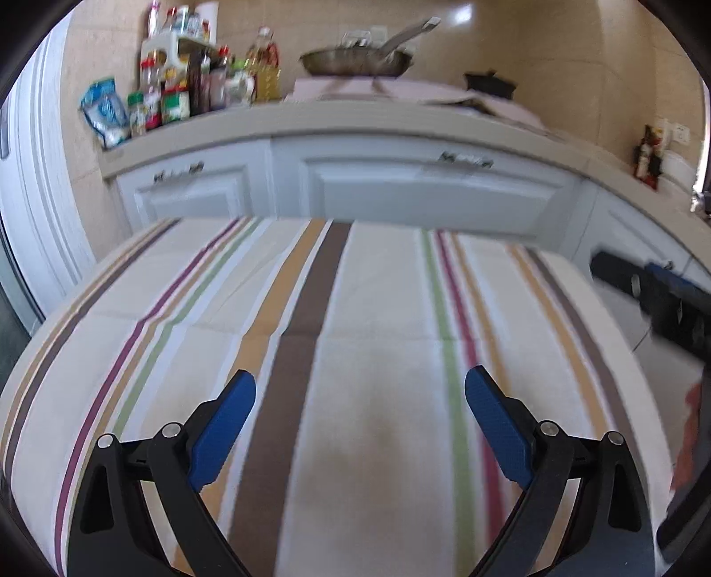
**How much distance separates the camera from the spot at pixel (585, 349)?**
about 204 mm

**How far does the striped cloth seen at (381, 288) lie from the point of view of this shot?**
about 267 mm

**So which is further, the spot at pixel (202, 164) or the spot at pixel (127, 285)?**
the spot at pixel (202, 164)

